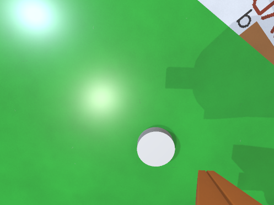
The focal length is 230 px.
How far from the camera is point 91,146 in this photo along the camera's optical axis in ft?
0.686

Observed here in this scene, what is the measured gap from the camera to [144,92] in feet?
0.645

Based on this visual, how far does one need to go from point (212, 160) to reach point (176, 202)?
0.054m

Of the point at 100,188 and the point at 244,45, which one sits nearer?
the point at 244,45

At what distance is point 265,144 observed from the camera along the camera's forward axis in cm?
20.4

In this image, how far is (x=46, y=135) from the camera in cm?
20.8

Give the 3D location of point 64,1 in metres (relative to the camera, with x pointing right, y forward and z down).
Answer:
(-0.056, 0.182, -0.078)

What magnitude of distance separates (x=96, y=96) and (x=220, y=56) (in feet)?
0.353

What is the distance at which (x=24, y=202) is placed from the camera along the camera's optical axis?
22.4 cm

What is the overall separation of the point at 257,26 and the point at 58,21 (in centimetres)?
15.7

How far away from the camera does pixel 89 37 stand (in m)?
0.188

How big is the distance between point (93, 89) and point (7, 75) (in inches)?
2.86

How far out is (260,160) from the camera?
208 millimetres

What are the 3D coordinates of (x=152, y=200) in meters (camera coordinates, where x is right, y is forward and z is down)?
(0.015, 0.220, 0.093)

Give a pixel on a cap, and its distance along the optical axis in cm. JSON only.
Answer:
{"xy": [155, 146], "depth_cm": 19.5}

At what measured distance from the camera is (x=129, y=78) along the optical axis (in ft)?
0.637
